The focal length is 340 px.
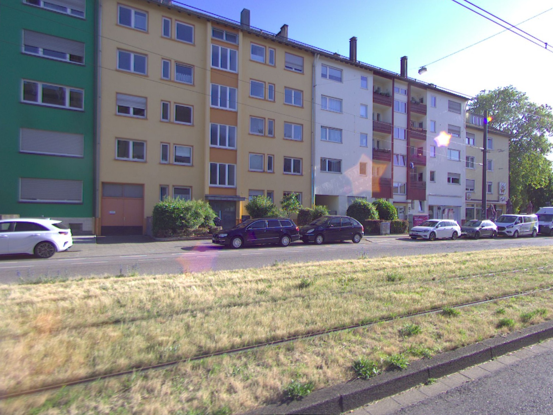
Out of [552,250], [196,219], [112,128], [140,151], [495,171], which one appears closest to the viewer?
[552,250]

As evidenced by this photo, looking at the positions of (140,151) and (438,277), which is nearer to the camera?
(438,277)

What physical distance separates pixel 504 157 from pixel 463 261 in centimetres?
4644

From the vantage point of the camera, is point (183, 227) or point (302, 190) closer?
point (183, 227)

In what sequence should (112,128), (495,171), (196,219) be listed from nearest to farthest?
1. (196,219)
2. (112,128)
3. (495,171)

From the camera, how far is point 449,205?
39.1 m

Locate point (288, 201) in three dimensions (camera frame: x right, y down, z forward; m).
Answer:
(0.94, -0.44, 25.99)

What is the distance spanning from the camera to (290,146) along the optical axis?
29.3 meters

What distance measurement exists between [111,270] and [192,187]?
16759 millimetres

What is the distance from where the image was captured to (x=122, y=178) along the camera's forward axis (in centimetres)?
2336

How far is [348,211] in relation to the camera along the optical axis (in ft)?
96.9

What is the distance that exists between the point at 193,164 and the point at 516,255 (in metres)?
21.0

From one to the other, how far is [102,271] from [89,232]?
15.0 meters

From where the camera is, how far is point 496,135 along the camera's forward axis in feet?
147

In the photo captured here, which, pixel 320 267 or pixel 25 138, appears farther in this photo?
pixel 25 138

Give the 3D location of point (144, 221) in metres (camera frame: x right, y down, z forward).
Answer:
(-9.01, 0.95, 24.02)

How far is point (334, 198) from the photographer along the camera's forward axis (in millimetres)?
31928

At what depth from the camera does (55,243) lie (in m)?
13.8

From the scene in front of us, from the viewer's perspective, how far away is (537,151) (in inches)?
1848

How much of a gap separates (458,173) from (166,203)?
3491 centimetres

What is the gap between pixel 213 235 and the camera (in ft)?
57.0

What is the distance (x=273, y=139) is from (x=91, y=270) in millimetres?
21223

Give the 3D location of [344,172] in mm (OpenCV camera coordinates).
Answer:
(6414, -3209, 31851)
